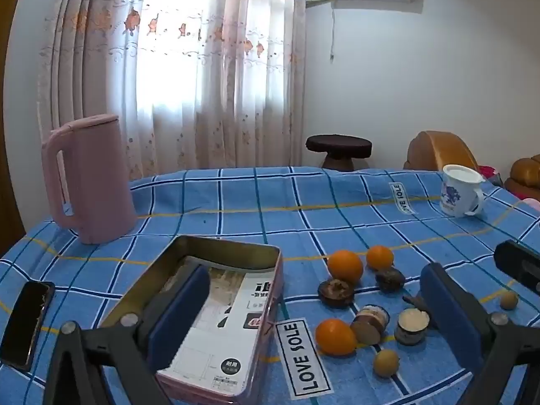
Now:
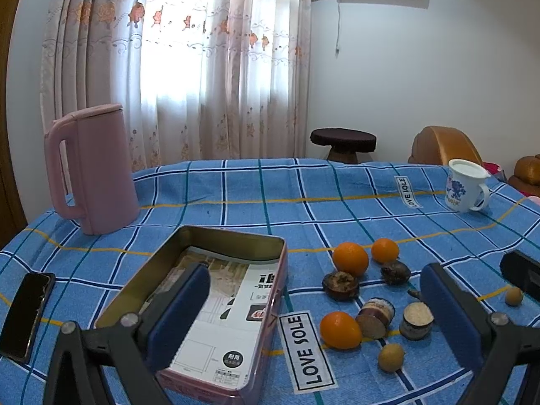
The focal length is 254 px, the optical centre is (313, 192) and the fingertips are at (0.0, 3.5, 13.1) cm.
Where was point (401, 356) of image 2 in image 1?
[396, 361]
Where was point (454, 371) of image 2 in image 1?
[450, 375]
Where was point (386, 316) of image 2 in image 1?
[380, 323]
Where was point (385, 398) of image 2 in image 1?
[381, 402]
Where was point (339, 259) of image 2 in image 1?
[334, 266]
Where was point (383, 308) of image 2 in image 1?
[377, 315]
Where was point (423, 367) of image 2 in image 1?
[418, 372]
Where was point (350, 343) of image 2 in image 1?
[345, 349]
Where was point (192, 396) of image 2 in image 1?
[192, 402]
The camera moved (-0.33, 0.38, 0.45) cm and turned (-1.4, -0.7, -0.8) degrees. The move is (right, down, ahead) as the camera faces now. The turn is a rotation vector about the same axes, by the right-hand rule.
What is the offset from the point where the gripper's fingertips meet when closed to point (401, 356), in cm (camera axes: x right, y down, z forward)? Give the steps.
Same point in image 1: (396, 361)
Lens distortion: too large to triangulate
Depth by eye ≈ 18.1 cm
Right of the camera ≈ 7.8 cm
Down from the camera ≈ 14.4 cm
From the fingertips = (right, down, depth) - fingertips = (7.8, 14.4, 18.1) - (0.0, 3.5, 13.1) = (7.8, 10.9, 5.0) cm
Between the fingers? no
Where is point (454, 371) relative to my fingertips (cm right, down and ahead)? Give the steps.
Same point in image 1: (450, 375)
Lens distortion: too large to triangulate
Depth by eye ≈ 17.0 cm
Right of the camera ≈ 13.4 cm
Down from the camera ≈ 17.1 cm
From the fingertips = (right, down, depth) - fingertips = (13.4, 17.1, 17.0) - (0.0, 3.5, 13.1) = (13.4, 13.6, 3.9) cm
Between the fingers? no
